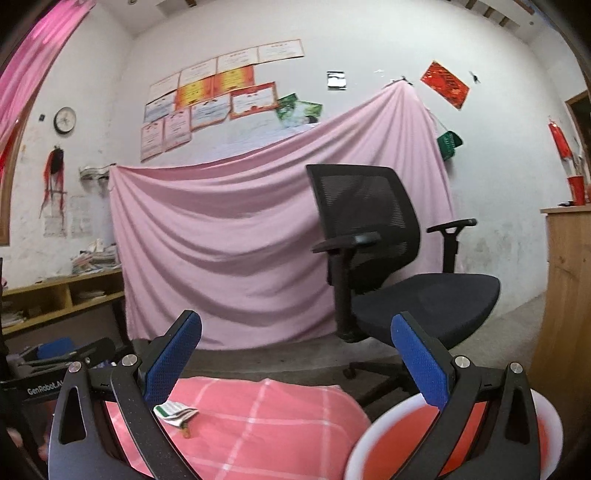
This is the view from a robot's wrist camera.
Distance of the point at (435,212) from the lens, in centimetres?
93.9 centimetres.
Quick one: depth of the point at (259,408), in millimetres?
It's 271 millimetres away.
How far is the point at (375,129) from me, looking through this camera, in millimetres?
About 989 millimetres from the camera.
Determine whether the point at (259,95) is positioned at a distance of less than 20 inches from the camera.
no
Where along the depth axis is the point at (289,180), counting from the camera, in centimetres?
Around 101.5 centimetres.
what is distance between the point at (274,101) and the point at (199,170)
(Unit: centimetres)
It comes to 55.3 centimetres.
